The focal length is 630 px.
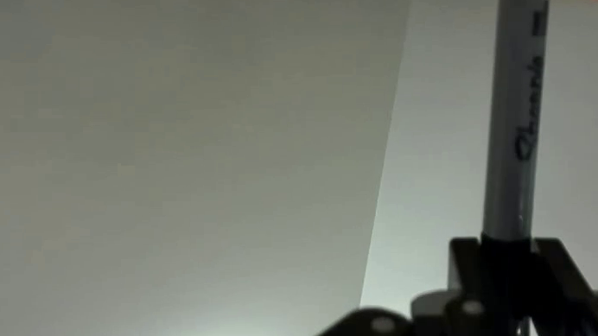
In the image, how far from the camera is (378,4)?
1.515 metres

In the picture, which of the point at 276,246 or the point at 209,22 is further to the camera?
the point at 276,246

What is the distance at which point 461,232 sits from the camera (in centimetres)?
150.6

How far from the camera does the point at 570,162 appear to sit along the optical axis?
124.4 centimetres

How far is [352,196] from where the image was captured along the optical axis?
1648mm

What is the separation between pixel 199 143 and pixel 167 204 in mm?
145

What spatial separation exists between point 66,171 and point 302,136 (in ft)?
1.689

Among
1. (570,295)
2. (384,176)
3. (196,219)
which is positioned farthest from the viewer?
(384,176)

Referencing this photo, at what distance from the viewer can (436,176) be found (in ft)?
5.124

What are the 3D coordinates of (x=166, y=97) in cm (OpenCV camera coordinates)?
(-25.8, -13.9, 132.2)

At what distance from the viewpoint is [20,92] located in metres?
1.191

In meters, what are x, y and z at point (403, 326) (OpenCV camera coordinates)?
(0.019, 0.030, 0.116)

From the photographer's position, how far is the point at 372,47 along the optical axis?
1.542m

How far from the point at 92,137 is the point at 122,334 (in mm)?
448

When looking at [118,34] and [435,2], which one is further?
[435,2]

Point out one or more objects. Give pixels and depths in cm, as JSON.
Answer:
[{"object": "marker", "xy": [519, 69], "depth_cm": 14.0}]

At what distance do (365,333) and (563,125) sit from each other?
1.263m

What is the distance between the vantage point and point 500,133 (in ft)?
0.475
